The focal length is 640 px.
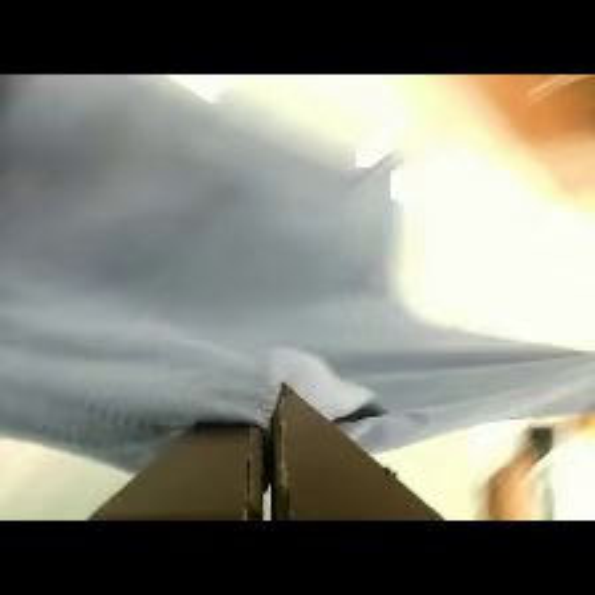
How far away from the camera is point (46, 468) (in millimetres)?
364
